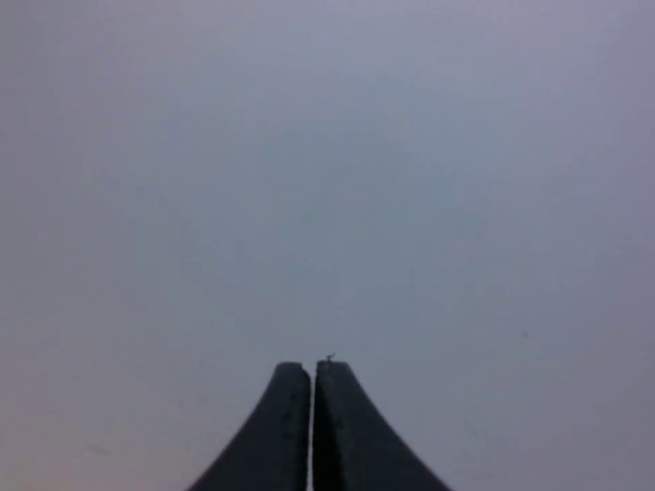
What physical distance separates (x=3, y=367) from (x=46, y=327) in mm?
58

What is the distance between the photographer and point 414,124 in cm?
59.2

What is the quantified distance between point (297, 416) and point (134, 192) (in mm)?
515

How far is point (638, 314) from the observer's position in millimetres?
647

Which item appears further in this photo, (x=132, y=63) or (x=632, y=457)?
(x=632, y=457)

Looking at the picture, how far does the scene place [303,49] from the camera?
570 mm

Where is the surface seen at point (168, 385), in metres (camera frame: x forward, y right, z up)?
(0.608, -0.158, -0.140)

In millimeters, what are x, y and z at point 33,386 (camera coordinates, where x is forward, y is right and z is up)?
(592, -287, -138)

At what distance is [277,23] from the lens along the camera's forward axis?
564 mm

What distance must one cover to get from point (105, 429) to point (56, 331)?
0.110 meters

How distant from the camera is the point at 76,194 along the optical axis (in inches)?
22.25

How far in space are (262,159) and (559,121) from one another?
0.945 feet

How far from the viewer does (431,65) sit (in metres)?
0.585

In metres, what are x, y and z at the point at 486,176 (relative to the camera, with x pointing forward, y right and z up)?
(0.607, 0.154, 0.067)

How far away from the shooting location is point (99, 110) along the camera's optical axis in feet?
1.829

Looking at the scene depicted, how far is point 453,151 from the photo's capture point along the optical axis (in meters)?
0.600

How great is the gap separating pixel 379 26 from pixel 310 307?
0.897 feet

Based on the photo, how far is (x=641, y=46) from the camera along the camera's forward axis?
60.3 cm

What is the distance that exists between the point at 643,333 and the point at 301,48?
17.73 inches

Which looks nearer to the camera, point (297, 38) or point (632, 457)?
point (297, 38)
